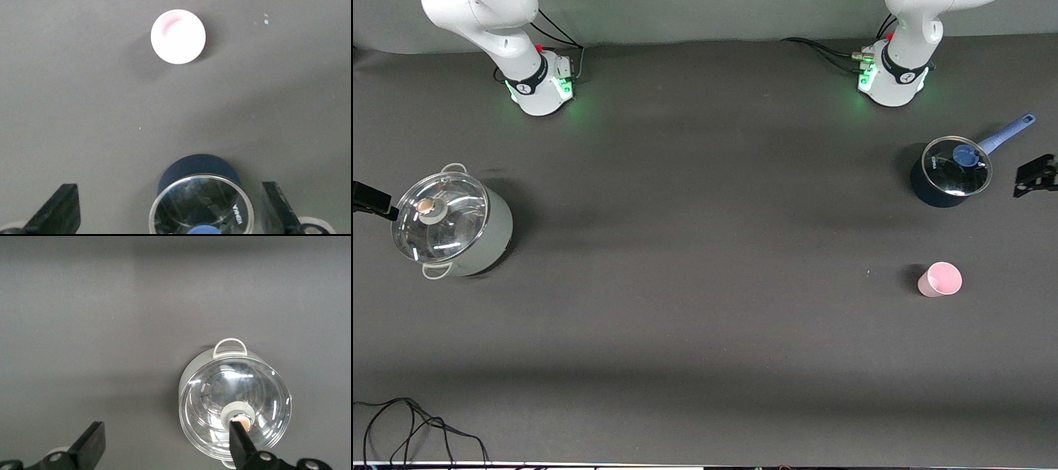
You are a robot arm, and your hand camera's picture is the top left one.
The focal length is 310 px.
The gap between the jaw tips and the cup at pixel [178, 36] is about 35.7 cm.
